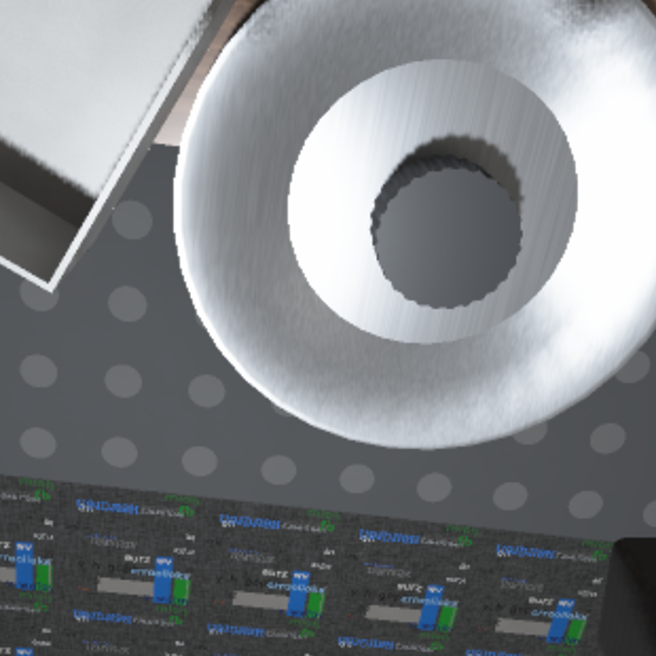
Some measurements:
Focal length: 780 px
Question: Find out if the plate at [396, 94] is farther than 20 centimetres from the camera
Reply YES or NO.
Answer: YES

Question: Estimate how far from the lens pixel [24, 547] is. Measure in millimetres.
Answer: Around 1444 millimetres.

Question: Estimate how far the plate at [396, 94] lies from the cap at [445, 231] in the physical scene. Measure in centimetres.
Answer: Just about 5.9 centimetres.

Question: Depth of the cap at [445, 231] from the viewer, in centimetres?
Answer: Somewhere near 30.7 centimetres.

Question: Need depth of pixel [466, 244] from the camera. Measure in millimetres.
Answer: Looks like 309 millimetres.

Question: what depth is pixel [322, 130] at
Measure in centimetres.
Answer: Its depth is about 31.6 centimetres.

